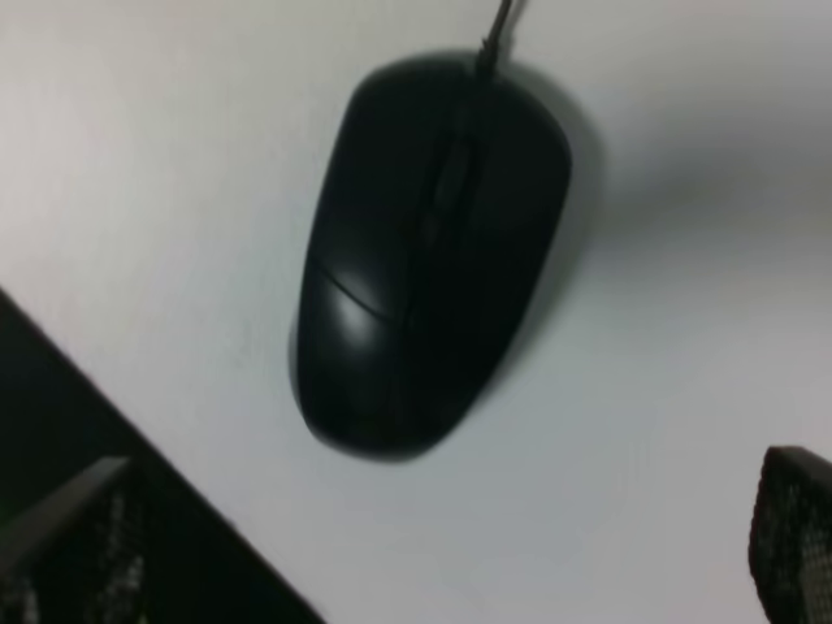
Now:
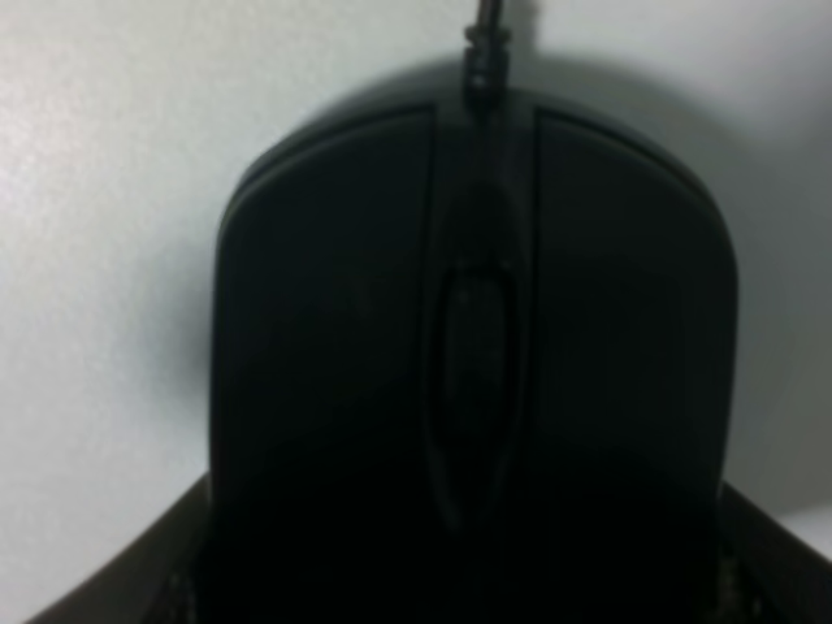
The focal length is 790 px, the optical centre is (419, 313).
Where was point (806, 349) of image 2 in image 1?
[576, 230]
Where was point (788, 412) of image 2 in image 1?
[565, 267]
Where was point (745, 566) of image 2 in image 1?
on the gripper
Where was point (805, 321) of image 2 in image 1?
[576, 214]
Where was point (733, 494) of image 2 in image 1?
on the gripper
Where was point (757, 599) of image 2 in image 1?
on the gripper
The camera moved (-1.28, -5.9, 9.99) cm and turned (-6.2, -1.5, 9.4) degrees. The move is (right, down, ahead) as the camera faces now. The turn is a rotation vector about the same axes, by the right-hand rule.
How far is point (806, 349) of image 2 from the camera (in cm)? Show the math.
Match in image 1: (576, 230)
Lens distortion: small
Corrected for the turn = (576, 230) rotated by (6.2, 1.5, -9.4) degrees = (578, 115)
Shift in y = 115 - 349 = -234 px
Pixels from centre = 115 - 313 = -198 px
Depth = (focal length · move down - pixels from centre · move ahead) / shift = (790 · (-5.9) - (-198) · 9.99) / (-234) = (-4661 - (-1978.02)) / (-234) = -2682.98 / (-234) = 11.5 cm
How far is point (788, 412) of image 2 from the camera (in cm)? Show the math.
Match in image 1: (565, 267)
Lens distortion: small
Corrected for the turn = (565, 267) rotated by (6.2, 1.5, -9.4) degrees = (572, 155)
Shift in y = 155 - 412 = -257 px
Pixels from centre = 155 - 313 = -158 px
Depth = (focal length · move down - pixels from centre · move ahead) / shift = (790 · (-5.9) - (-158) · 9.99) / (-257) = (-4661 - (-1578.42)) / (-257) = -3082.58 / (-257) = 12.0 cm
